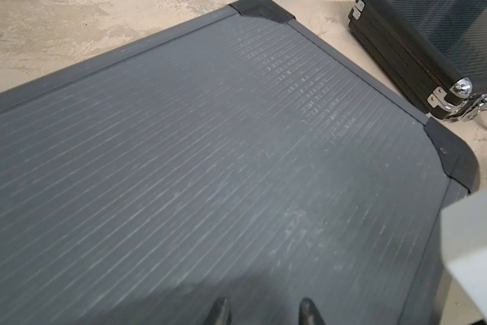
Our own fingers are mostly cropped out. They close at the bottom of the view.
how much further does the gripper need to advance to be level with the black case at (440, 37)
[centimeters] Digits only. 31.3
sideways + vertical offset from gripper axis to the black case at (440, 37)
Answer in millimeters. 219 to the right, 47 up
